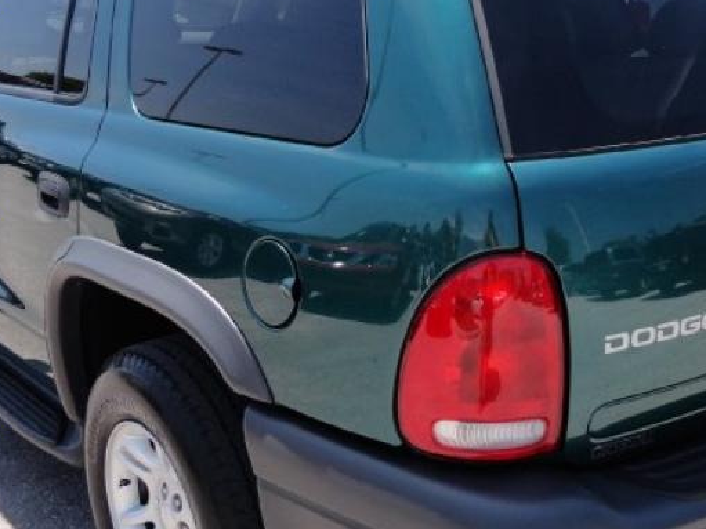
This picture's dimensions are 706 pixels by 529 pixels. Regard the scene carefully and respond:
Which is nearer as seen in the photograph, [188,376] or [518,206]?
[518,206]

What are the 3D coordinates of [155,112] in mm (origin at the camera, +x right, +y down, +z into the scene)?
(-434, -335, 2227)

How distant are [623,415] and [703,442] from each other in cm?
24

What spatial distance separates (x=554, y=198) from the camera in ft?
5.11

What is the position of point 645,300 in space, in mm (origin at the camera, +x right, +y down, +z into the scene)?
(487, 60, 1630)

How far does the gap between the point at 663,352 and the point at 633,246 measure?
206 mm

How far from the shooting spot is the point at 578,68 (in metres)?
1.69

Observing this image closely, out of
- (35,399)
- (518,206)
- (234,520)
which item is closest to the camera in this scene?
(518,206)

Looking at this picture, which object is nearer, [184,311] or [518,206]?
[518,206]

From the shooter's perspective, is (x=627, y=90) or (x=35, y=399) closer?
(x=627, y=90)

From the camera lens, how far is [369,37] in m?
1.76

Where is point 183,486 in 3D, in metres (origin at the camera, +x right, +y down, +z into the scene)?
(-0.35, 0.46, 2.10)

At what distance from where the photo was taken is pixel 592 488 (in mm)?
1607

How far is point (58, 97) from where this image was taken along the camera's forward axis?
102 inches

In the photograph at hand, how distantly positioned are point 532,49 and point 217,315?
77 centimetres

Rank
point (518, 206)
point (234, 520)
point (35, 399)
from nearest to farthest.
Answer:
1. point (518, 206)
2. point (234, 520)
3. point (35, 399)

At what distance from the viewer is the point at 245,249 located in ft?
6.08

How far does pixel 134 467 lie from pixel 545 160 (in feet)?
4.27

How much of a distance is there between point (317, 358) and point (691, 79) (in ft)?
2.83

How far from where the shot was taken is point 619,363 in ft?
5.35

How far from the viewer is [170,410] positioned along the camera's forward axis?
206cm

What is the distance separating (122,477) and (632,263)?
1389mm

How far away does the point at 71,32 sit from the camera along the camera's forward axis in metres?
2.59
